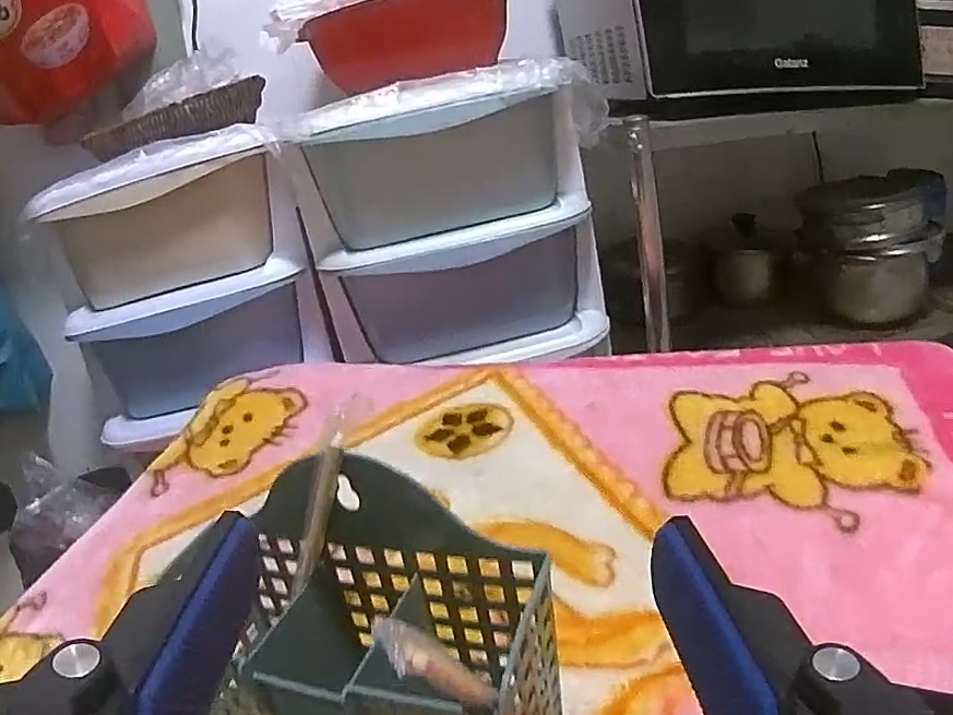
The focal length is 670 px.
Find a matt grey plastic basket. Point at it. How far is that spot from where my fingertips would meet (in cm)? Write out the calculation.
Where the fingertips would meet: pixel (460, 543), depth: about 12.9 cm
Matt grey plastic basket: pixel (483, 159), depth: about 75.1 cm
Forward = object depth - fingertip depth = 75.1 - 12.9 = 62.2 cm
Right of the fingertips: about 3.1 cm
Down from the fingertips: about -26.5 cm
Distance = sqrt(forward^2 + right^2 + down^2) = sqrt(62.2^2 + 3.1^2 + (-26.5)^2) = 67.7 cm
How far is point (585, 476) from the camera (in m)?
0.50
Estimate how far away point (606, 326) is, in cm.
86.0
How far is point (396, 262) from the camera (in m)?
0.77
